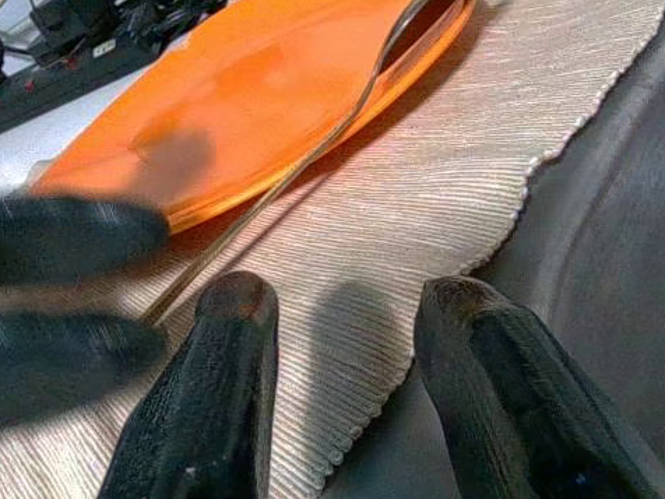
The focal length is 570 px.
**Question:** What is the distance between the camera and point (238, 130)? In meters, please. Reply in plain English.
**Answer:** Relative to the camera, point (238, 130) sits at a depth of 0.252 meters.

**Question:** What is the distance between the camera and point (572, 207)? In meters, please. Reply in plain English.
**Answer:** Relative to the camera, point (572, 207) sits at a depth of 0.148 meters.

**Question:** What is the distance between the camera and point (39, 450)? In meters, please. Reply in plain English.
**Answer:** Relative to the camera, point (39, 450) sits at a depth of 0.161 meters.

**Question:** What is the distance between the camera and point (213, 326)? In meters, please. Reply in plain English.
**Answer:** Relative to the camera, point (213, 326) sits at a depth of 0.081 meters.

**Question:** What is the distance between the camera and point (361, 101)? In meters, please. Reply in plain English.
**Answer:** Relative to the camera, point (361, 101) sits at a depth of 0.197 meters.

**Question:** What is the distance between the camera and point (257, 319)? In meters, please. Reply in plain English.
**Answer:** Relative to the camera, point (257, 319) sits at a depth of 0.088 meters.

